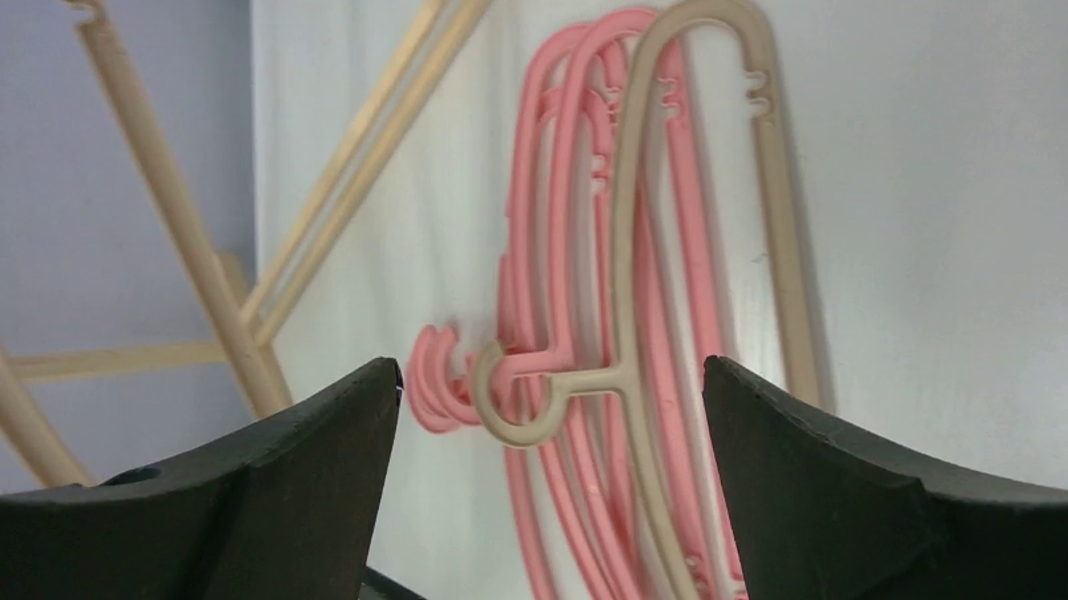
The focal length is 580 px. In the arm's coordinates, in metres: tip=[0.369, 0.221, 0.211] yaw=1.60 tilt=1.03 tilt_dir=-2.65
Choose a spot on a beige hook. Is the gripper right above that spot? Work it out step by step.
Beige hook: at (705, 8)
Where the gripper would land: (775, 329)
Error right in the image ≈ -0.036 m
Error up in the image ≈ 0.180 m
Image right, in the arm's axes = (cos(yaw), sin(yaw)) = (cos(1.60), sin(1.60)) = (-0.029, 1.000)
Image up, in the arm's axes = (-sin(yaw), cos(yaw)) = (-1.000, -0.029)
Move = error right * image right + error up * image up = -0.036 * (-0.029, 1.000) + 0.180 * (-1.000, -0.029) = (-0.179, -0.041) m
New position = tip + move = (0.369, 0.221) + (-0.179, -0.041) = (0.190, 0.180) m
Distance to move = sqrt((-0.179)^2 + (-0.041)^2) = 0.184 m
Lined up (within 0.02 m)? 0.184 >= 0.02, so no
